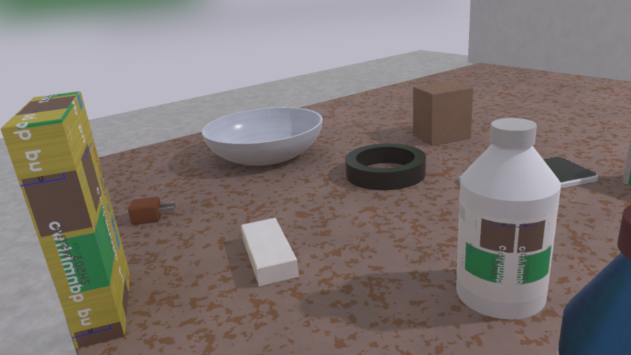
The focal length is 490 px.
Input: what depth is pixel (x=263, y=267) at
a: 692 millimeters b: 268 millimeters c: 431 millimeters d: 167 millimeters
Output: c: 431 millimeters
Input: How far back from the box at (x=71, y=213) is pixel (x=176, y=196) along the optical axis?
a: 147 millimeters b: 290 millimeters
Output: b: 290 millimeters
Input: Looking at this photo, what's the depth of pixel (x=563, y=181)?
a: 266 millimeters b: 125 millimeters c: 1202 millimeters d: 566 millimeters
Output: d: 566 millimeters
